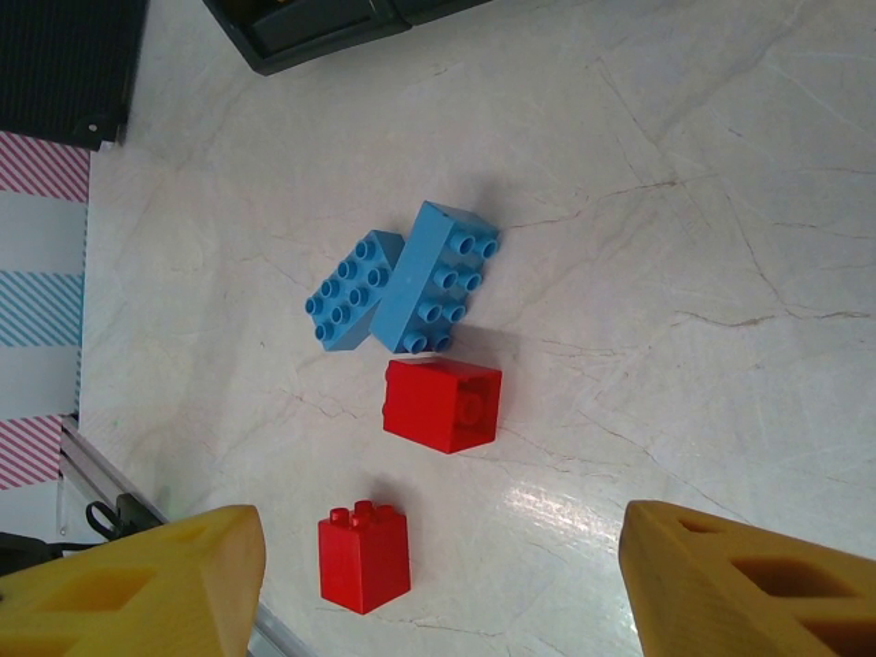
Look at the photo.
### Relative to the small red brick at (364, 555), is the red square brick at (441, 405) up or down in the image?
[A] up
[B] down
[A]

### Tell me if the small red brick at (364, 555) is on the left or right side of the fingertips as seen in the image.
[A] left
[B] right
[A]

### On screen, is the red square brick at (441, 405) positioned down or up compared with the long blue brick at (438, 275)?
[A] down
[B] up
[A]

